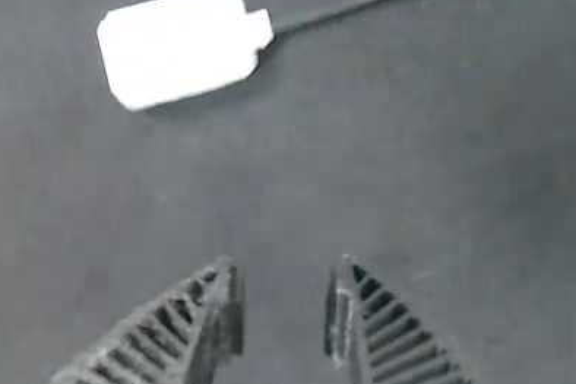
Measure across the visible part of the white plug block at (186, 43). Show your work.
True size ~ 5.8 cm
Edge pixels: (105, 65), (269, 22)
Size in the image = sqrt((269 - 105)**2 + (65 - 22)**2) = 170 px
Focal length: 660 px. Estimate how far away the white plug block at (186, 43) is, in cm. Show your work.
Distance = focal length * true size / size in the image = 660 * 5.8 / 170 = 22.5 cm
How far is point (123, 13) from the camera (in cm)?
22.8
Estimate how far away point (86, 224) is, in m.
0.242
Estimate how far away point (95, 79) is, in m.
0.249
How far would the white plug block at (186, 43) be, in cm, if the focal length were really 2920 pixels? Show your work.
Distance = focal length * true size / size in the image = 2920 * 5.8 / 170 = 99.6 cm
